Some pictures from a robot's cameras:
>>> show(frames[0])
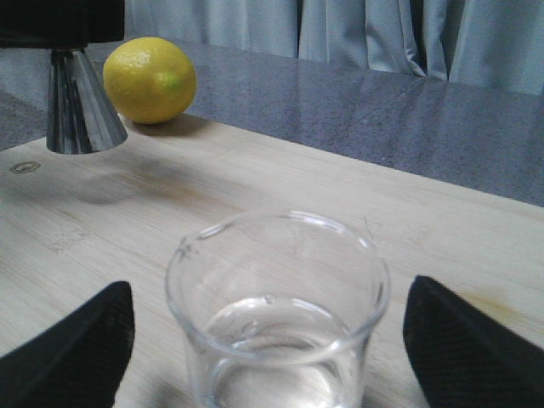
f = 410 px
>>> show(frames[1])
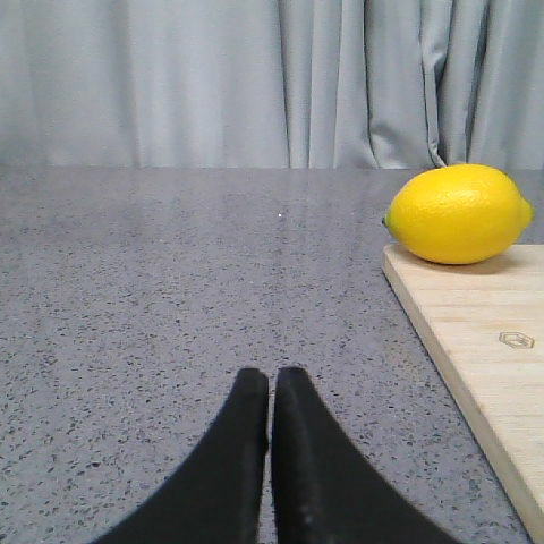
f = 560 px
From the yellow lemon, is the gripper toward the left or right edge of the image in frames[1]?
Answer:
Left.
